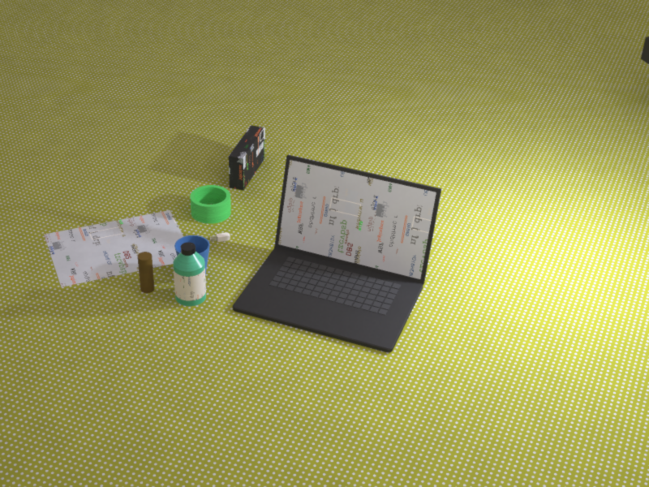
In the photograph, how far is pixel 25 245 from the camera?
2292 millimetres

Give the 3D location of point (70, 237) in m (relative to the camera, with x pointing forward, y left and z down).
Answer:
(2.323, 0.581, -0.014)

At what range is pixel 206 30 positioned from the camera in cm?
328.5

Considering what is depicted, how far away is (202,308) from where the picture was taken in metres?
2.128

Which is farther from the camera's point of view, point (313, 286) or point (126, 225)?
point (126, 225)

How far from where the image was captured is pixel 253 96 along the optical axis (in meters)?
2.917

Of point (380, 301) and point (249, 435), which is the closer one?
point (249, 435)

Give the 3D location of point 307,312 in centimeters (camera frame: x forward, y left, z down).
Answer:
(211.0, 3.5, 14.4)

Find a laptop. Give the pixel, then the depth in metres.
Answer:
[345, 254], 2.245 metres

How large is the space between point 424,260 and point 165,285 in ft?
1.846

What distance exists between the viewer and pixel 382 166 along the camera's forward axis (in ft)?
8.605

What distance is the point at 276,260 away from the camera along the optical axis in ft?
7.396

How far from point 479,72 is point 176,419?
1.666m

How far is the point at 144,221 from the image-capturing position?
93.81 inches

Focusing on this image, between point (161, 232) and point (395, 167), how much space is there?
647 millimetres

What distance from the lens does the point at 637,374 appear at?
200.5 cm

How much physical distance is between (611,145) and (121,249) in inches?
53.12

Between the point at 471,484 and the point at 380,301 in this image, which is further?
the point at 380,301
